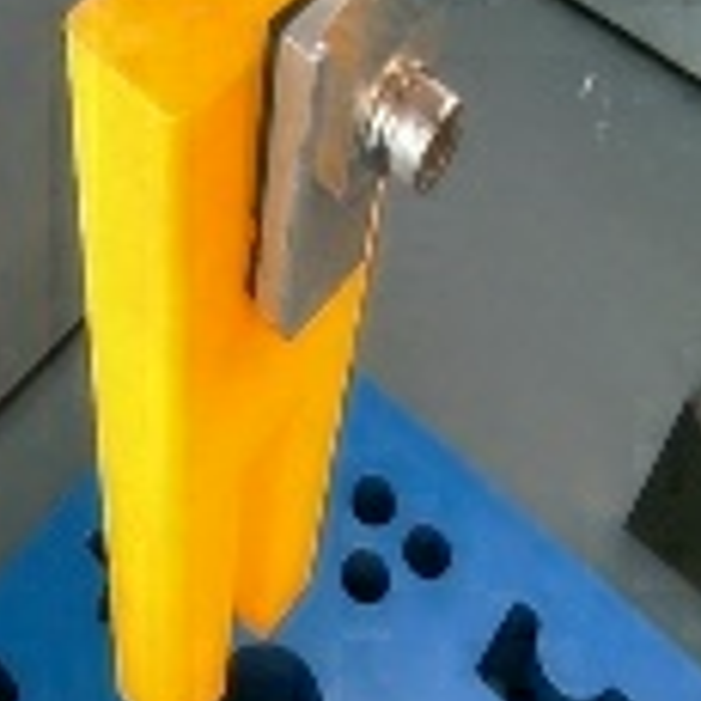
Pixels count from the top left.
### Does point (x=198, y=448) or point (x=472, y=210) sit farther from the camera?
Point (x=472, y=210).

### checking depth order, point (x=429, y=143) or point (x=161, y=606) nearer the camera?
Point (x=429, y=143).

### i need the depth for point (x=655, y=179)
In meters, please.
0.570 metres.

